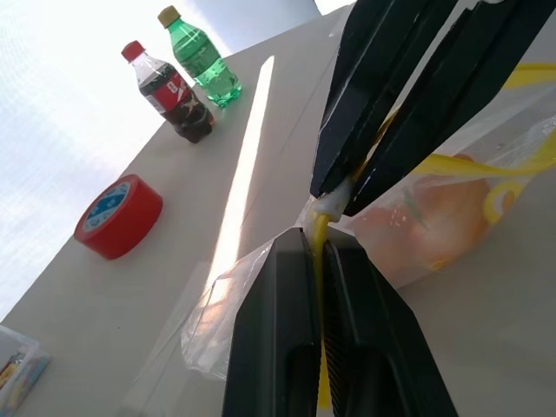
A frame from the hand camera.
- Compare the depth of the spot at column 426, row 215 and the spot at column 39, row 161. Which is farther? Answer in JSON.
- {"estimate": "spot at column 39, row 161"}
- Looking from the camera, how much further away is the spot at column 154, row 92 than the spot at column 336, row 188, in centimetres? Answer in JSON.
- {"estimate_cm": 38.6}
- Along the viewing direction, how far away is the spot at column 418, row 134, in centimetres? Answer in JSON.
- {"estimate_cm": 7.5}
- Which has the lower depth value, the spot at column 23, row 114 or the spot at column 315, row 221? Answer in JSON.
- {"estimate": "spot at column 315, row 221"}
